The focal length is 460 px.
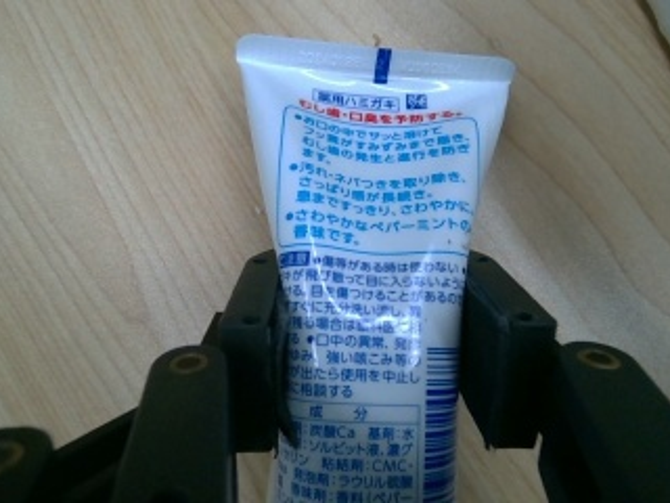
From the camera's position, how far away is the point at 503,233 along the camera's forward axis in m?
0.115

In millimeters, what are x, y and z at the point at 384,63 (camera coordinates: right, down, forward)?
(9, -34, 82)

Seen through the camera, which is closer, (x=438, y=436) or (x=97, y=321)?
(x=438, y=436)

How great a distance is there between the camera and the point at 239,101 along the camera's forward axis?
0.381 feet

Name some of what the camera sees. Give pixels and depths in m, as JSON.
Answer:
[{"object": "white toothpaste tube", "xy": [373, 198], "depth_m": 0.078}]

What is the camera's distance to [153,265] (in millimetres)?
113

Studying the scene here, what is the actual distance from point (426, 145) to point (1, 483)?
0.074 metres

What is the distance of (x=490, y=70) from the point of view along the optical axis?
83 millimetres

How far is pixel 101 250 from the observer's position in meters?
0.113

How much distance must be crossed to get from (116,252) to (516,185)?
0.102 meters

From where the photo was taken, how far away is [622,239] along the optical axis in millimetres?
116

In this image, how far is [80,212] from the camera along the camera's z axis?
113 millimetres

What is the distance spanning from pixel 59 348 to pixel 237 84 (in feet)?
0.261

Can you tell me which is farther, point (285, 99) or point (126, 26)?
point (126, 26)

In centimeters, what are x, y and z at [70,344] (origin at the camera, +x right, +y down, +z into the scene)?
(-6.5, 2.3, 11.1)

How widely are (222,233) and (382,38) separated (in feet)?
0.213

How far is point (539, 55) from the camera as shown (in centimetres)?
11.9
